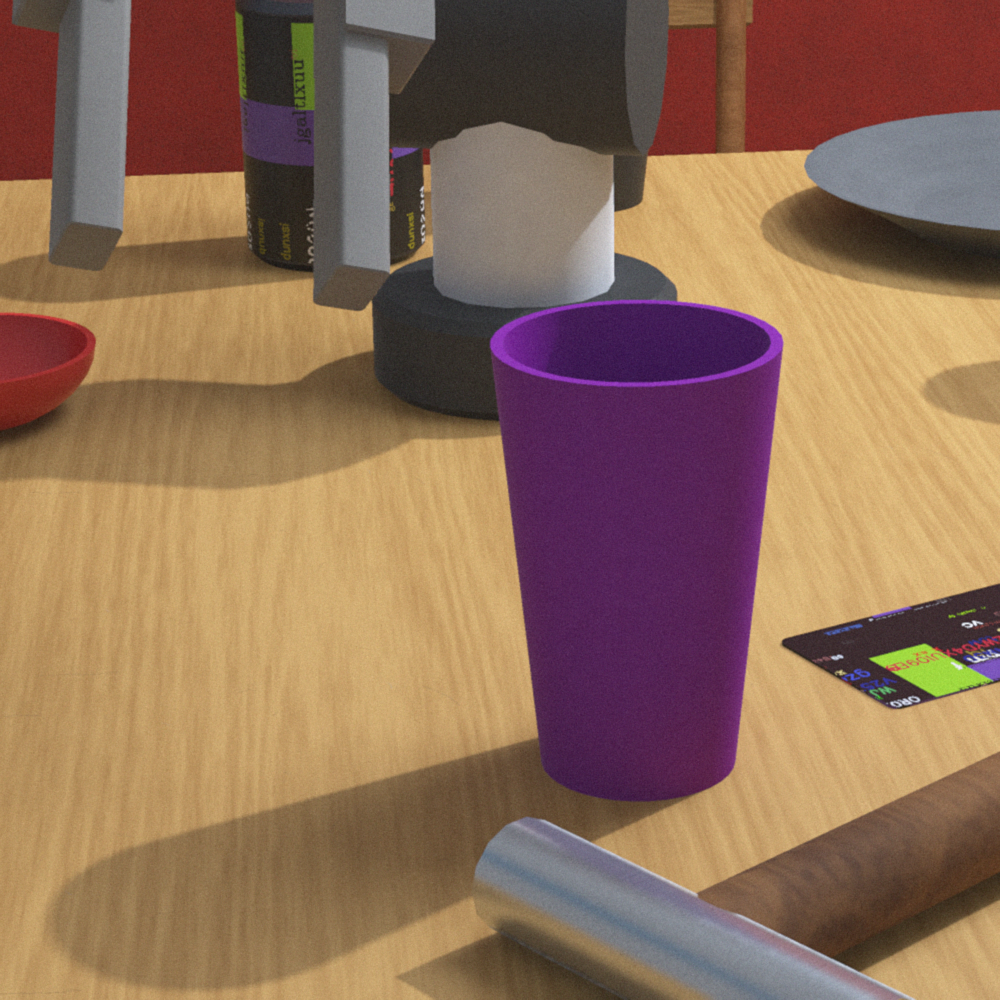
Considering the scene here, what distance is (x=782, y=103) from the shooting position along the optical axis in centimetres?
326.1

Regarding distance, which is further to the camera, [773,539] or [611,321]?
[773,539]

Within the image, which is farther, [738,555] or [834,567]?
[834,567]

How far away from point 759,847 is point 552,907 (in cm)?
8.3

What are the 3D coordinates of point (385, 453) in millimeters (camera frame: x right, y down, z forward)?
(-38, -16, 954)

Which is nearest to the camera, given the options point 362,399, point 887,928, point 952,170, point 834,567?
point 887,928

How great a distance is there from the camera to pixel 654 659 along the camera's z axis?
27.13 inches

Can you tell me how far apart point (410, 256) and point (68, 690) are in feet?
1.45

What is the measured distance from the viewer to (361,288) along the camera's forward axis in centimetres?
69.8

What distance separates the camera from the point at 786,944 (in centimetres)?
58.5

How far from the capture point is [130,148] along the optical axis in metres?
3.23

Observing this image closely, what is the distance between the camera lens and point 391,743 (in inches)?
29.17

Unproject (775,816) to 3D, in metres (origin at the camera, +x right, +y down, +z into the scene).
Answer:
(0.067, 0.077, 0.697)

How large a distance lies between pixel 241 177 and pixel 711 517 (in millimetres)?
681

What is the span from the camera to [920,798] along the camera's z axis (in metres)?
0.65

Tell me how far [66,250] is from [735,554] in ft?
0.57

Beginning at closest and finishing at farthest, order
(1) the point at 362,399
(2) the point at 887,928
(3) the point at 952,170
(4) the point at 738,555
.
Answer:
(2) the point at 887,928
(4) the point at 738,555
(1) the point at 362,399
(3) the point at 952,170

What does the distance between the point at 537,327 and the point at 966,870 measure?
17.3 centimetres

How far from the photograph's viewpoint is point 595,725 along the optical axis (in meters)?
0.70

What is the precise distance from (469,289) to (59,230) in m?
0.33

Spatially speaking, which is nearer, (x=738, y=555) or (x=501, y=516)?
(x=738, y=555)

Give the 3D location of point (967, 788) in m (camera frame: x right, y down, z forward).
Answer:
(0.107, 0.066, 0.652)

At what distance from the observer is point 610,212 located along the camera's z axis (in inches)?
39.46
